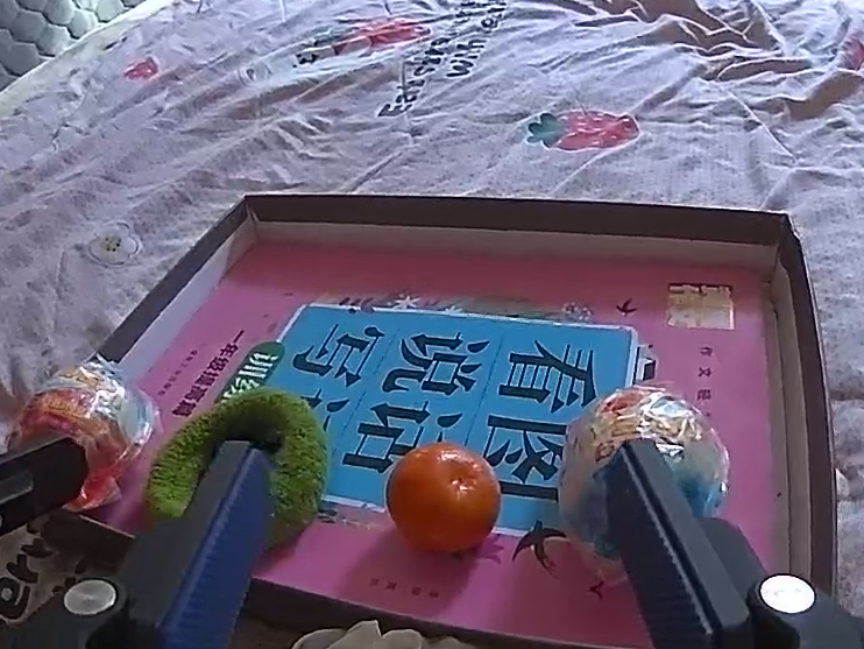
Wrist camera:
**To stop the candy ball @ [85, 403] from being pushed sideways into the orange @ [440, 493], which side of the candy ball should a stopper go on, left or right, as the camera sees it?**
Right

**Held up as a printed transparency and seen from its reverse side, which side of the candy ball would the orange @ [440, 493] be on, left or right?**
Left

